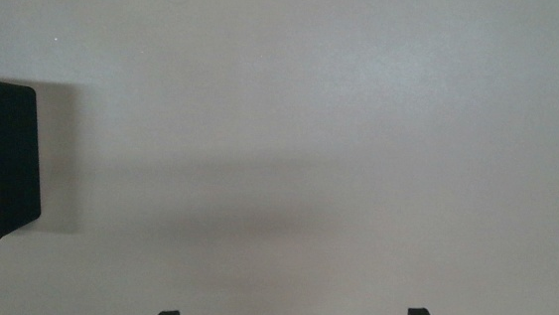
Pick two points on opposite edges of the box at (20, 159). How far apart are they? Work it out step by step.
Actual size ≈ 22.1 cm
Edges: (20, 85), (20, 228)
Apparent size = 228 − 85 = 143 px
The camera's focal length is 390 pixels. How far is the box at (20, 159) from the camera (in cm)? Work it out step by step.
Depth = focal length × actual size ÷ apparent size = 390 × 22.1 ÷ 143 = 60.3 cm
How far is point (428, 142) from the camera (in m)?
0.620
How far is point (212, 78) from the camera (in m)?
0.611
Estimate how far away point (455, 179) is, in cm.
63.0
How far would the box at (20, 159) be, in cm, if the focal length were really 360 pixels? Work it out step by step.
Depth = focal length × actual size ÷ apparent size = 360 × 22.1 ÷ 143 = 55.6 cm
